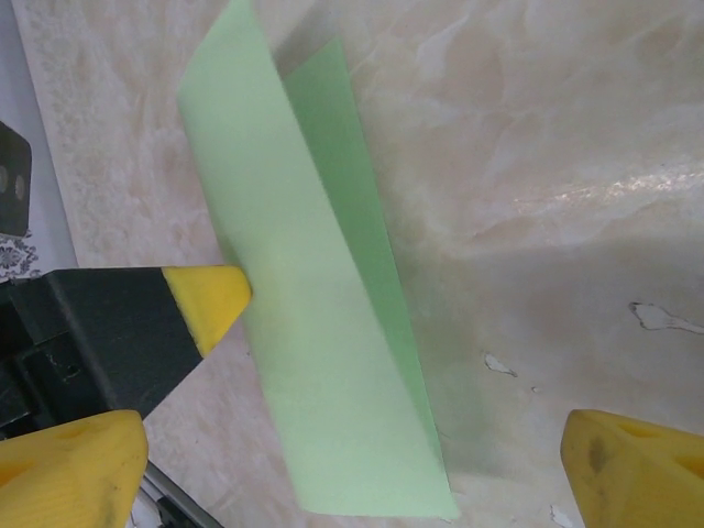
**Question:** How do I get my jaws over to the green paper @ (x=297, y=217)? Need all three directions.
**Answer:** 0.020 metres to the left; 0.020 metres up; 0.084 metres forward

